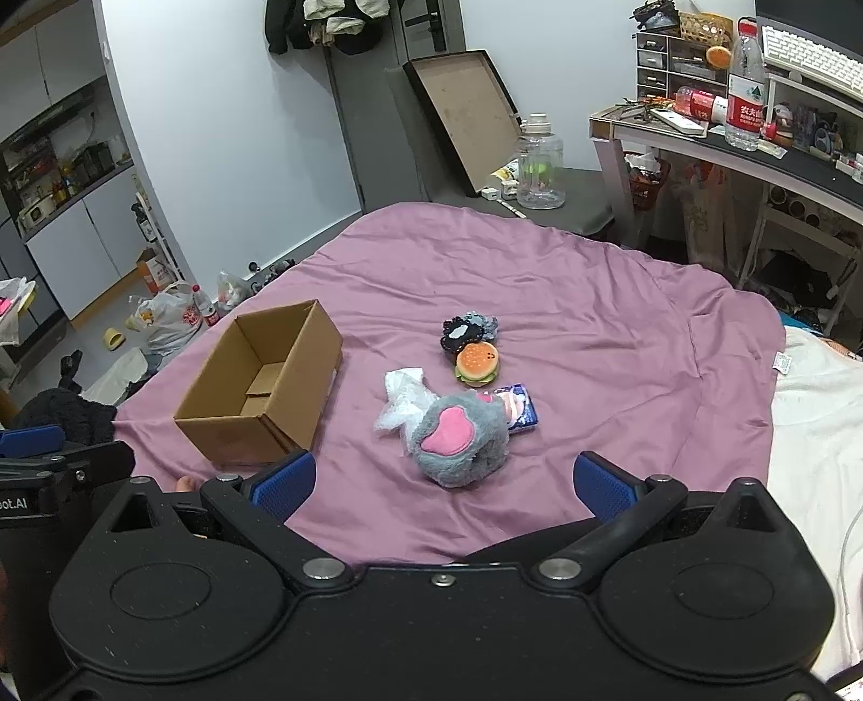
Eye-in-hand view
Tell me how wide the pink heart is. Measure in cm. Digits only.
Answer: 3.4
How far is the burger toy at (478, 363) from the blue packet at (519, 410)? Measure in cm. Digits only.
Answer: 7.8
